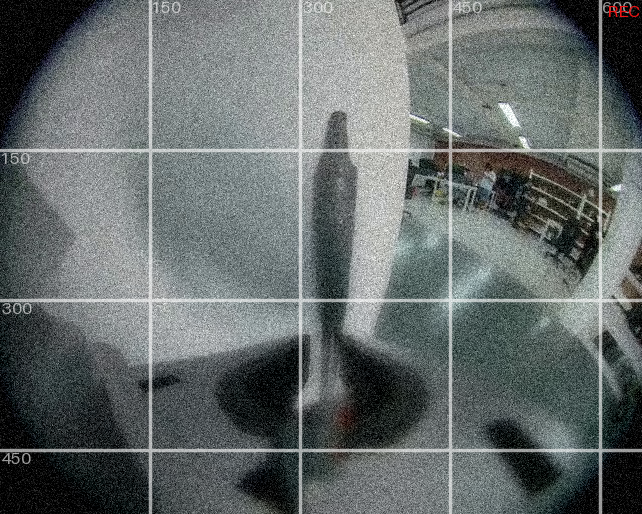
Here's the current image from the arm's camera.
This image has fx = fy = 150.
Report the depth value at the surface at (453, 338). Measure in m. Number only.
0.67

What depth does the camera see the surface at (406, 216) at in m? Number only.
2.97

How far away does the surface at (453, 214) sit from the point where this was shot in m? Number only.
3.27

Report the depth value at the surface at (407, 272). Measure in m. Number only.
1.21

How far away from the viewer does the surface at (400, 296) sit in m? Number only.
1.00

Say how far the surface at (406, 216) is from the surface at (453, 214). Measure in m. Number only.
1.80

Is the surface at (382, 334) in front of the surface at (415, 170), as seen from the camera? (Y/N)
Y

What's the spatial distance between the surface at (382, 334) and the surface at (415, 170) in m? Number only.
3.34

